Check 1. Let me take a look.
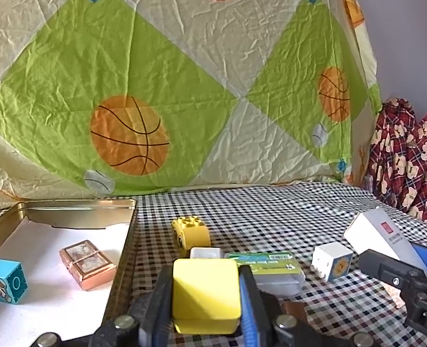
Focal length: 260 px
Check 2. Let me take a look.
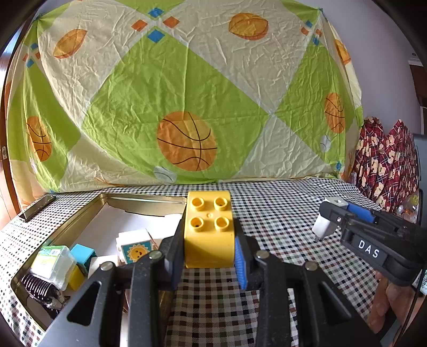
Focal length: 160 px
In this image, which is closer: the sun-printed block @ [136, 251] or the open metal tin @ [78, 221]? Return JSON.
{"value": "sun-printed block"}

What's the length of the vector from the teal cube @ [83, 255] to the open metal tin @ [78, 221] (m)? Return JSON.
{"value_m": 0.100}

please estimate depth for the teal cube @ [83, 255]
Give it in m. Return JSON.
{"value_m": 0.150}

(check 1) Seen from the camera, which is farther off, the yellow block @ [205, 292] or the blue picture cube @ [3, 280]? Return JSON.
{"value": "blue picture cube"}

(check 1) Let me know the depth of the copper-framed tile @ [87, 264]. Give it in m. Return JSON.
{"value_m": 0.227}

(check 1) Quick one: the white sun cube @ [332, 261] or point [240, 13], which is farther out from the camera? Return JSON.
{"value": "point [240, 13]"}

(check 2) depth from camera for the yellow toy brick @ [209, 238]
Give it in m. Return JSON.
{"value_m": 0.095}

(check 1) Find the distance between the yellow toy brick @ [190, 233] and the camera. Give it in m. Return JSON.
{"value_m": 0.294}

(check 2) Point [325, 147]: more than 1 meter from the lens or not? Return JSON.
{"value": false}

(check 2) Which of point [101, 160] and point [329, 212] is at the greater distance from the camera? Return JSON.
{"value": "point [101, 160]"}

